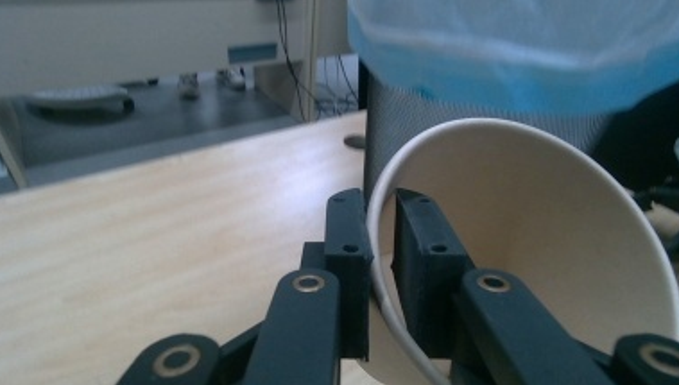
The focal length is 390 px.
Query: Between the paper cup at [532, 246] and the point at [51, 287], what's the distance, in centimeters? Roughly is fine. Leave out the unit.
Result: 37
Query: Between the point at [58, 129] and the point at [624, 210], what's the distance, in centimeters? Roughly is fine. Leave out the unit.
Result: 208
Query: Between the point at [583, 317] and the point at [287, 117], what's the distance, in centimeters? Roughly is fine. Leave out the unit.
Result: 194
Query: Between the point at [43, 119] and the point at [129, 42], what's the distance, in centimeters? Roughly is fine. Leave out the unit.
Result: 79
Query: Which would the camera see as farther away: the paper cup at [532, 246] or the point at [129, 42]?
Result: point at [129, 42]
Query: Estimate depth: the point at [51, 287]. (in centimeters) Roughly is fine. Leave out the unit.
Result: 32
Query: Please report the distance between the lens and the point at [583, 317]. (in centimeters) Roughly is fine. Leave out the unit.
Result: 14
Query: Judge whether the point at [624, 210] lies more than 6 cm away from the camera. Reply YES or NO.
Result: YES
